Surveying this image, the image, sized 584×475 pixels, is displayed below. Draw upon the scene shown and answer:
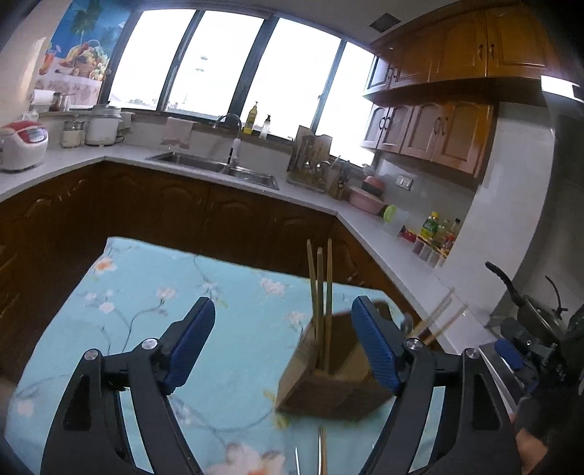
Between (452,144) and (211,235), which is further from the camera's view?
(211,235)

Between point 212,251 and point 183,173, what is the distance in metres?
0.477

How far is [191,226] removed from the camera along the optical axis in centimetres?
119.4

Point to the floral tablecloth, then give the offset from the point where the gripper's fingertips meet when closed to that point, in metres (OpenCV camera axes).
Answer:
(153, 292), offset (-0.238, 0.064, 0.236)

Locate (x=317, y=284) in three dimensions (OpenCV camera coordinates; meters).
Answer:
(0.040, 0.049, 0.240)

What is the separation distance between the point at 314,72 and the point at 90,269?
1997 millimetres

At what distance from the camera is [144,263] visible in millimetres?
423

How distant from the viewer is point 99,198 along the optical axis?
1022 millimetres

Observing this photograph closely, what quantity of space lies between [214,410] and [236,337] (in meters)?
0.141

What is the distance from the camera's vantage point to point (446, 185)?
106.4 centimetres

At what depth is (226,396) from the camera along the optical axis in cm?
24.6

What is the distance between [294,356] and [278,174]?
1543mm

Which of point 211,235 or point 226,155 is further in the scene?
point 226,155

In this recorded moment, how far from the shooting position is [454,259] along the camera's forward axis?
73.5 centimetres

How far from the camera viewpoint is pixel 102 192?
101.7cm

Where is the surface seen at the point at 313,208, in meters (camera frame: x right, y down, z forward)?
(0.179, -0.173, 1.238)

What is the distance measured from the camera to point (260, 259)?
133.1 centimetres

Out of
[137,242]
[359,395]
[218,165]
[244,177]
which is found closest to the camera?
[359,395]
